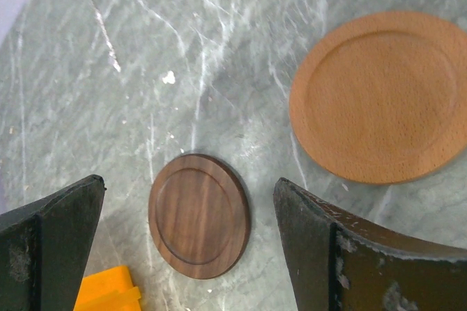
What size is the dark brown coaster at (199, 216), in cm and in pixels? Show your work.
Real size ≈ 8.9 cm
Edge pixels: (200, 154), (200, 279)
Size in the image = 279 - 154 = 125 px
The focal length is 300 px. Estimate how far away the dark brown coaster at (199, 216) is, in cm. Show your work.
Distance = focal length · real size / size in the image = 300 · 8.9 / 125 = 21.4 cm
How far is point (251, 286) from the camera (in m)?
0.197
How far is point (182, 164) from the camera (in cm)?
22.8
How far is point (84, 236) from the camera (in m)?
0.125
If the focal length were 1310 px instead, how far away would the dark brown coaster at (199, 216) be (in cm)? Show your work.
Distance = focal length · real size / size in the image = 1310 · 8.9 / 125 = 93.3 cm
